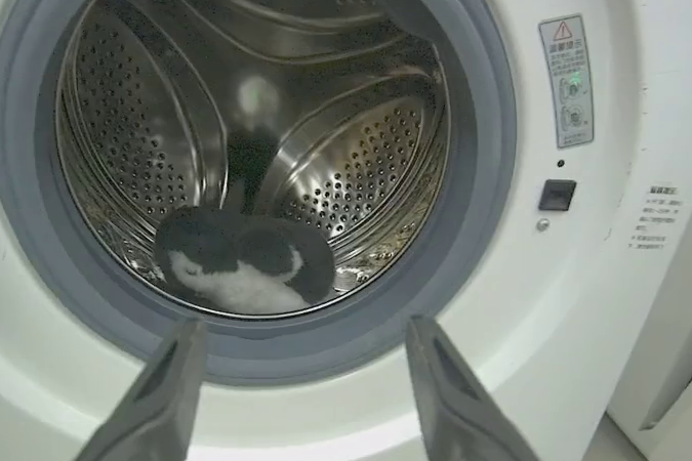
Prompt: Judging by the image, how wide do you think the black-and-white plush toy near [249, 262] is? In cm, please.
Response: It measures about 9.1cm.

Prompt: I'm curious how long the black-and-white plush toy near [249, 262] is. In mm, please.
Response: Estimated 166mm.

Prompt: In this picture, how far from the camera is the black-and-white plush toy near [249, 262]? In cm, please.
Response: I'd say 46.9cm.

